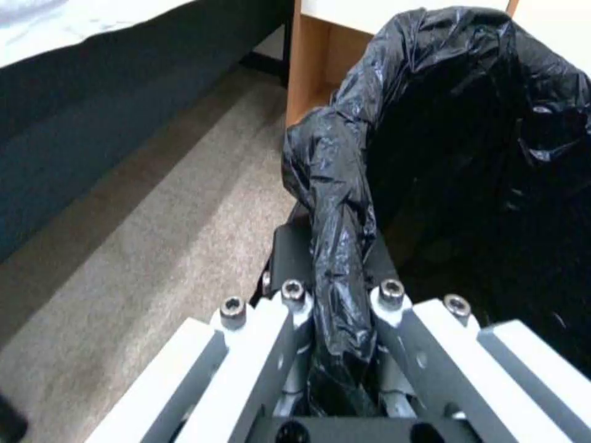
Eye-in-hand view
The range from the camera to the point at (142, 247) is fifty-nine centimetres.
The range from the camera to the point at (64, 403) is forty-one centimetres.
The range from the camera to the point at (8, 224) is thirty centimetres.
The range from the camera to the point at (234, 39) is sixty-four centimetres.
